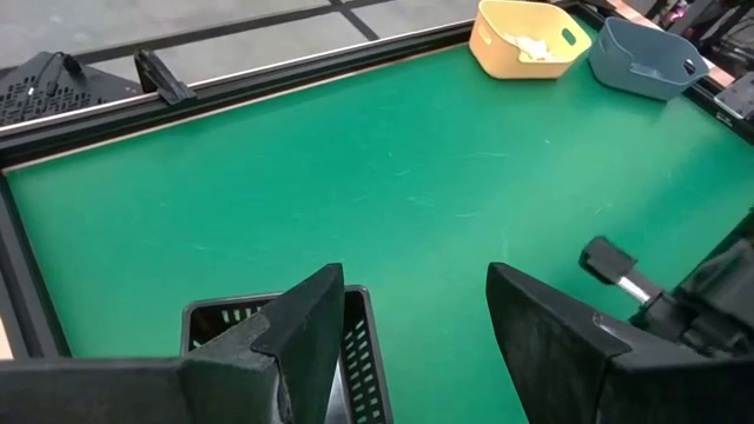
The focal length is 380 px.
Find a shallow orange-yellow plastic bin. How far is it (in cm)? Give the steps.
Location: (537, 21)
Opposite edges: (470, 39), (589, 39)
Size in pixels = 589 - 470 = 119 px
Actual size ≈ 17.6 cm
Depth = focal length * actual size / size in pixels = 380 * 17.6 / 119 = 56.2 cm
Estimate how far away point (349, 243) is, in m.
0.342
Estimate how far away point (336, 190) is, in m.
0.369
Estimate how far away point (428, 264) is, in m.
0.349
